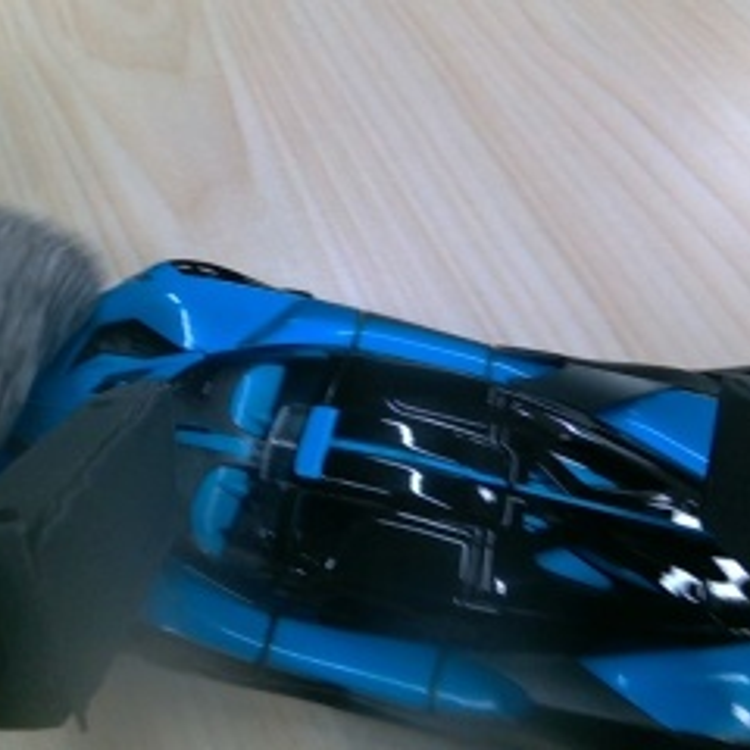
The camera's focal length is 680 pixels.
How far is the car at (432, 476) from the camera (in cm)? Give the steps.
Actual span ≈ 6.1 cm
Endpoints: (393, 711), (456, 338)
Apparent span = sqrt((456 - 393)^2 + (711 - 338)^2) = 378 px
Depth = focal length * actual span / apparent span = 680 * 6.1 / 378 = 11.0 cm
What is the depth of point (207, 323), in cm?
12.0
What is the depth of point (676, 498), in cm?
10.2
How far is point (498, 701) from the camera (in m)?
0.10
